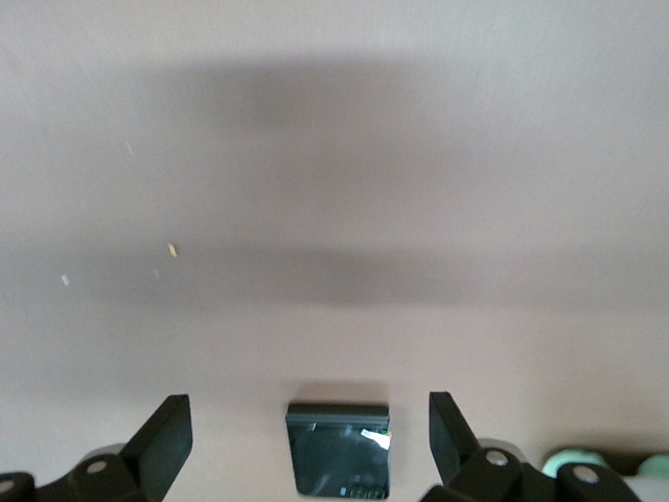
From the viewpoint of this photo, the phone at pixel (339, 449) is 11 inches away.
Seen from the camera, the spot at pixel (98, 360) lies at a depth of 12 inches.
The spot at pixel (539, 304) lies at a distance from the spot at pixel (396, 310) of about 3 inches.
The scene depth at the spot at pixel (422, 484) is 12 inches.
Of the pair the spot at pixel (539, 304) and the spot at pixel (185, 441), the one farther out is the spot at pixel (539, 304).
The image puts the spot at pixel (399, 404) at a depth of 11 inches.
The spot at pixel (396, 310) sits 10 inches from the camera.
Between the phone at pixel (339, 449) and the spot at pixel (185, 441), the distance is 7 inches.
